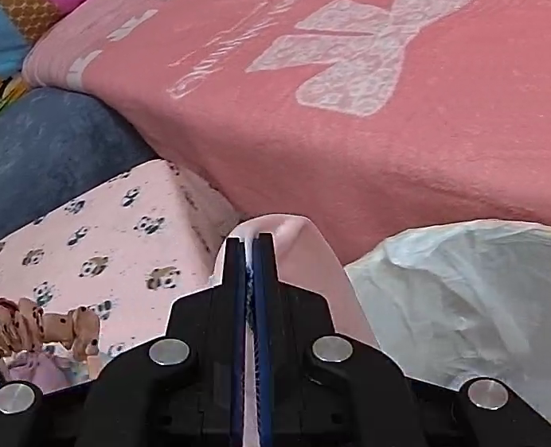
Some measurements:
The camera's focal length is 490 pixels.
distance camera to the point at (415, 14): 0.520 metres
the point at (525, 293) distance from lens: 0.359 metres
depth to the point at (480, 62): 0.419 metres
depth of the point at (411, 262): 0.345 metres
